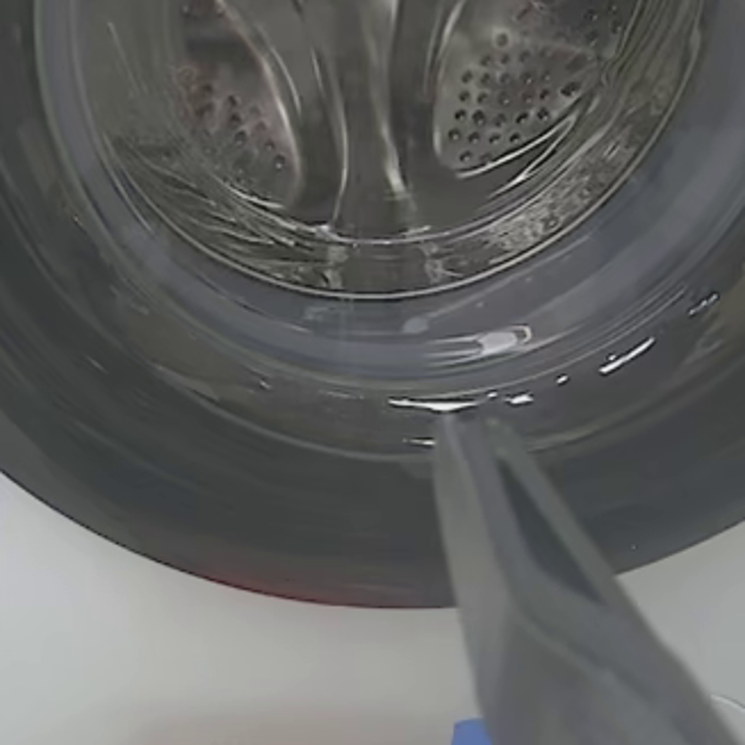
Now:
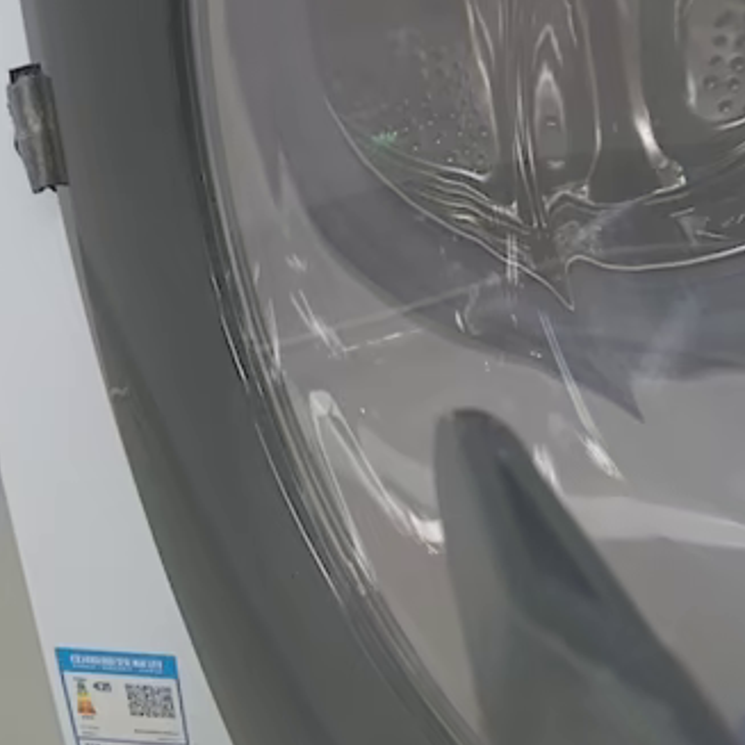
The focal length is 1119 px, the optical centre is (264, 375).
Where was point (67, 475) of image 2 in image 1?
out of view
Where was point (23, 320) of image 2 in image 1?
out of view
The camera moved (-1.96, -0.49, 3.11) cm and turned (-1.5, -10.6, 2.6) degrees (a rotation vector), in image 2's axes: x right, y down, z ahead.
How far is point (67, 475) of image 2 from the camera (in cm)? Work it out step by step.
Same point in image 1: out of view, so can't triangulate
Depth by eye ≈ 54.0 cm
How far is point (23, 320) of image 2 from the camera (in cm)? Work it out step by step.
Same point in image 1: out of view, so can't triangulate
Depth by eye ≈ 49.5 cm
